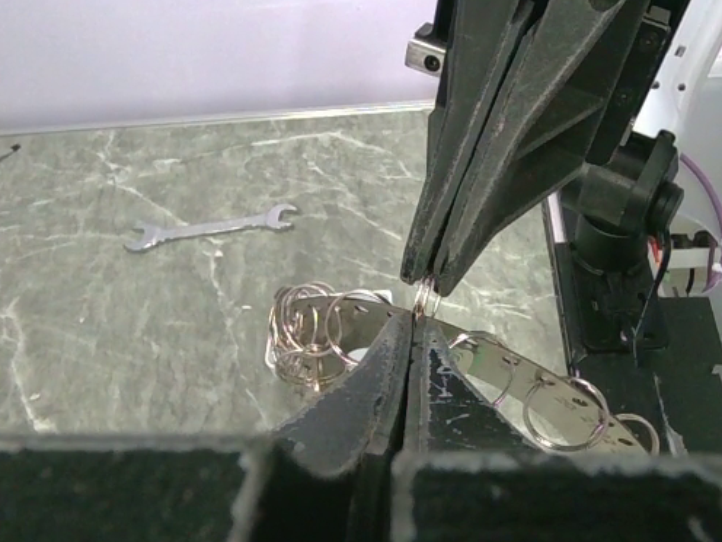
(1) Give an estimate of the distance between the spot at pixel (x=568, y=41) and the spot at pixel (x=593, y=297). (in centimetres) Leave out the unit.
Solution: 41.4
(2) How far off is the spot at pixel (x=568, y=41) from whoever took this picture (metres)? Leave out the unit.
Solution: 0.142
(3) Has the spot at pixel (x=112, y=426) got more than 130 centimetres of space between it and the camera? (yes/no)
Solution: No
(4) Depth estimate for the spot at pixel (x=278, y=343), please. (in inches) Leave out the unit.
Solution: 21.0
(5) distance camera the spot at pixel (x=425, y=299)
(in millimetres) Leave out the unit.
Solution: 156
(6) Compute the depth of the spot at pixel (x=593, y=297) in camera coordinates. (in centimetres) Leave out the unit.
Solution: 52.0
